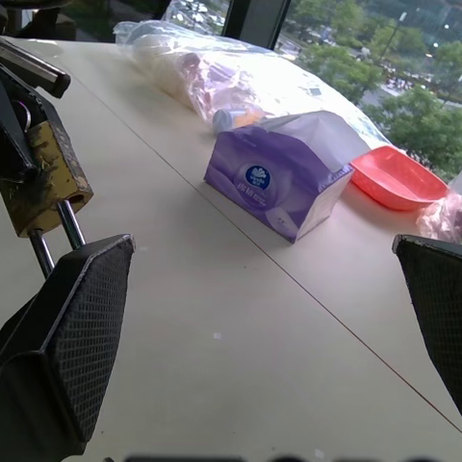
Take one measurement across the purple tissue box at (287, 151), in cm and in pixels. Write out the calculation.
Real size ~ 10.6 cm
Opposite edges: (248, 212), (315, 111)
Apparent size = sqrt((315 - 248)**2 + (212 - 111)**2) = 121 px
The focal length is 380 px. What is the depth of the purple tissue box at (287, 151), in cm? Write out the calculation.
Depth = focal length * real size / apparent size = 380 * 10.6 / 121 = 33.3 cm
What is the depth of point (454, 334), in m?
0.074
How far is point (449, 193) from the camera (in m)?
0.423
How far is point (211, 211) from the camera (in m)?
0.368
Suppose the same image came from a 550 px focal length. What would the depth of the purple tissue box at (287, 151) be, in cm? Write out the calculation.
Depth = focal length * real size / apparent size = 550 * 10.6 / 121 = 48.2 cm
